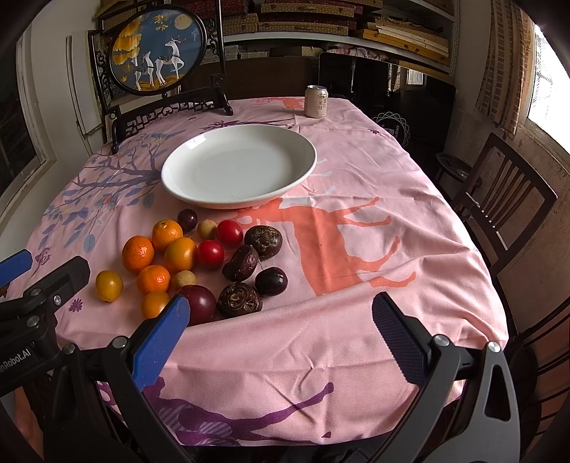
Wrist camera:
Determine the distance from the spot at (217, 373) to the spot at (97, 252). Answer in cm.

~25 centimetres

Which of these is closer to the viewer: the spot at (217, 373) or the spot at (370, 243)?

the spot at (217, 373)

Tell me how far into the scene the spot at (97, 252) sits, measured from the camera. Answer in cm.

~24 centimetres

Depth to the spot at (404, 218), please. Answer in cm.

~27 centimetres

